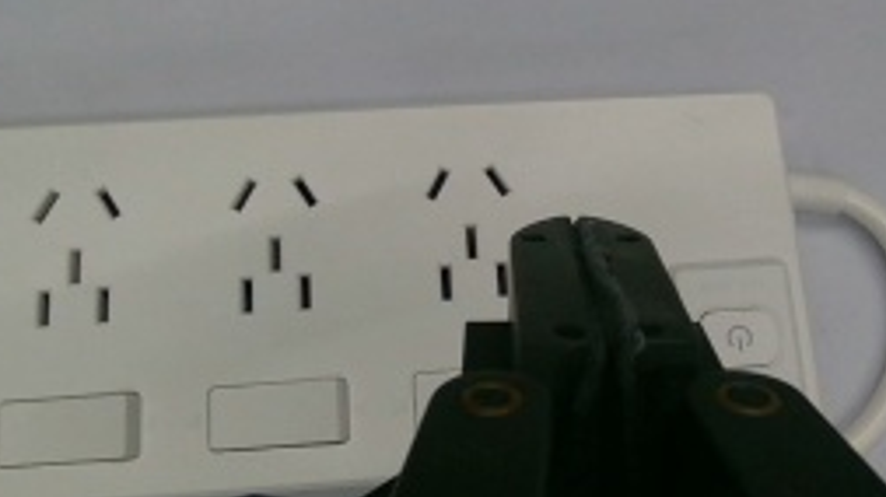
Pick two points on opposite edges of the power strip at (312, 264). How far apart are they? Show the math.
Actual size ~ 8.3 cm
Edges: (304, 116), (324, 483)
Size in pixels = sqrt((324 - 304)**2 + (483 - 116)**2) = 368 px
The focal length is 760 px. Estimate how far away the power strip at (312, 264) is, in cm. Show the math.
Depth = focal length * actual size / size in pixels = 760 * 8.3 / 368 = 17.1 cm
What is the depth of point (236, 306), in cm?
16.7
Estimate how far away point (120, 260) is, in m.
0.168
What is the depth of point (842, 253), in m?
0.202
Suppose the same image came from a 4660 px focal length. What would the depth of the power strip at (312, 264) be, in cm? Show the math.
Depth = focal length * actual size / size in pixels = 4660 * 8.3 / 368 = 105.1 cm
